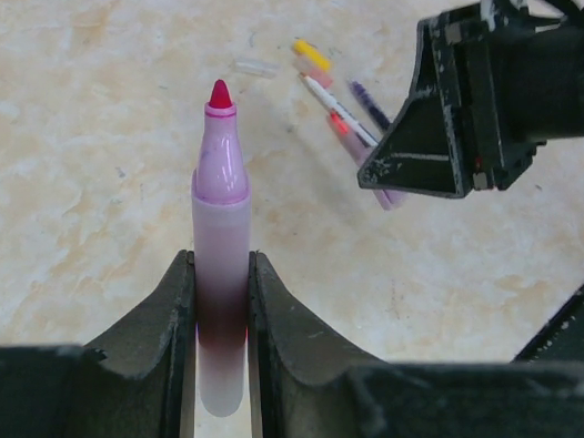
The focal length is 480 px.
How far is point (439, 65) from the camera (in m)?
0.245
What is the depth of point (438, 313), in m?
0.391
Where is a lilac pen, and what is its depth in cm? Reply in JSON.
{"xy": [221, 215], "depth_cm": 10.9}
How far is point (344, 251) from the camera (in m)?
0.398
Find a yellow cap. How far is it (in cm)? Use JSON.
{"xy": [310, 51], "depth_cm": 45.7}
